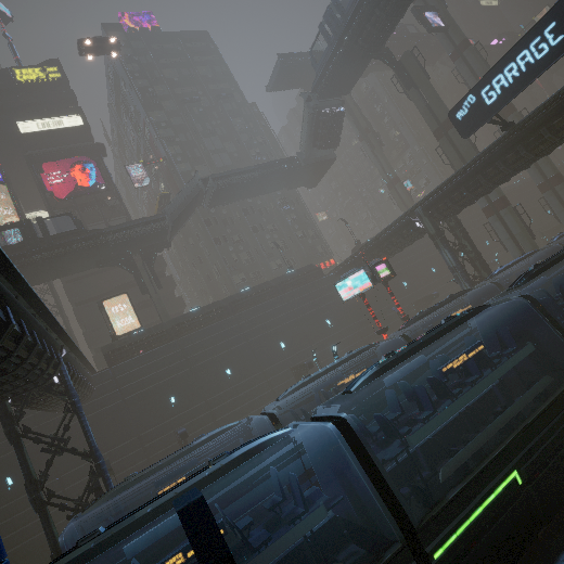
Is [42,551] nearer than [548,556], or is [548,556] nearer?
[548,556]

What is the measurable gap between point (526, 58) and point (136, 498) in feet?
120

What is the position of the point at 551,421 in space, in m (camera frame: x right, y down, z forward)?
(7.32, 3.84, 9.74)

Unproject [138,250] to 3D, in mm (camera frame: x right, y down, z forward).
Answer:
(-15196, -3280, 35909)

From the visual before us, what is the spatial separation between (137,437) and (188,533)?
26.7 meters

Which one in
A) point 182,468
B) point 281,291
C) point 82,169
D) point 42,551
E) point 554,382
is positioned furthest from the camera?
point 82,169

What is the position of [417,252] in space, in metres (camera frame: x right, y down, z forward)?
(17.06, -3.61, 45.92)

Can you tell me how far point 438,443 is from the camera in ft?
33.6

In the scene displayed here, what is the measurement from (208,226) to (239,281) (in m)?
8.80

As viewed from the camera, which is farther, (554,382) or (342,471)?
(554,382)

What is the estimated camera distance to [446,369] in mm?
9256

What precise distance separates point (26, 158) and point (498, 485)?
53.1 meters

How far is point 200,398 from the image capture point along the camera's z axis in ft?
96.6

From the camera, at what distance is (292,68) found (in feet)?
168

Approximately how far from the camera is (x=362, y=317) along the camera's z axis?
39.5 meters

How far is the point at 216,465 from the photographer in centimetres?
715

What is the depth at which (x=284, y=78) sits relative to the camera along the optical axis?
5222 cm

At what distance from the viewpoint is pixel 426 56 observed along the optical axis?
6631 cm

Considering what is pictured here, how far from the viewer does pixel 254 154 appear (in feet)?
180

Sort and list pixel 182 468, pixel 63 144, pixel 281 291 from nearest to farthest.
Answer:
pixel 182 468 → pixel 281 291 → pixel 63 144

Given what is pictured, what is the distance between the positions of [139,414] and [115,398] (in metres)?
2.35

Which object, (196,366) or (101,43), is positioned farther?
(101,43)

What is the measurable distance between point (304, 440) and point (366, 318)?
102 ft
